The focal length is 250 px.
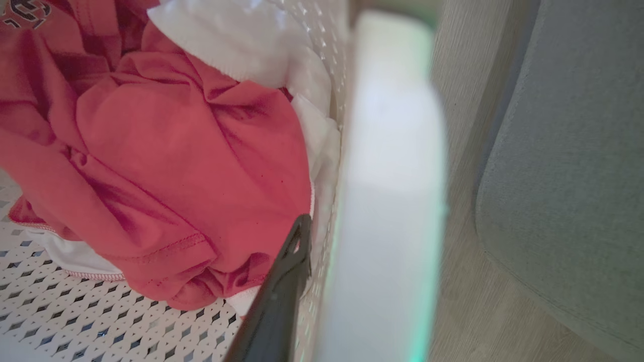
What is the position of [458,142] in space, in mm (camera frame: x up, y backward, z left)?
(58, -391, -216)

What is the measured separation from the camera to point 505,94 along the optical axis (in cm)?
27.6

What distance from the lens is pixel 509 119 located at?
0.258 meters

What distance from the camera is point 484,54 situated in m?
0.373

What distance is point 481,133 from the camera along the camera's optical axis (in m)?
0.384

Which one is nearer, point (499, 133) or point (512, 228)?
point (512, 228)

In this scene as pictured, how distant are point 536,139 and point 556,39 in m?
0.101

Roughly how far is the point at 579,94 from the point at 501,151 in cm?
8.0

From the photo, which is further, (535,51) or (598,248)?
(535,51)

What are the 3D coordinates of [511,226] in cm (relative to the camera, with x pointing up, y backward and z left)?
(-4.1, -21.3, -16.5)

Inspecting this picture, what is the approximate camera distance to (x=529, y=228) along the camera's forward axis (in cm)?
19.6

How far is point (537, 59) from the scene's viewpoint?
0.795 ft

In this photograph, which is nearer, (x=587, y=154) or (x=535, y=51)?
(x=587, y=154)

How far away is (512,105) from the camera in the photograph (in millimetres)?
259

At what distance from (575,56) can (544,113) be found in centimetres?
5.0

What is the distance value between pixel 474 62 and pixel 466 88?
0.041 meters

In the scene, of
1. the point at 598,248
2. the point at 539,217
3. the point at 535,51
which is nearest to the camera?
the point at 598,248

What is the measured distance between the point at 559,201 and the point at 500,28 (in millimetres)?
324

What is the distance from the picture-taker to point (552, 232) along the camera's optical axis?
0.584 ft

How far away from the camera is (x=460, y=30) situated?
37.3 centimetres

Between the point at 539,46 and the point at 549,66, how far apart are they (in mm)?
37

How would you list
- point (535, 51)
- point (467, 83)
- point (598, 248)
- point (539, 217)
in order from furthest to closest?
point (467, 83)
point (535, 51)
point (539, 217)
point (598, 248)

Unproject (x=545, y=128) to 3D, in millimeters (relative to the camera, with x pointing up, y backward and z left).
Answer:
(44, -211, -194)
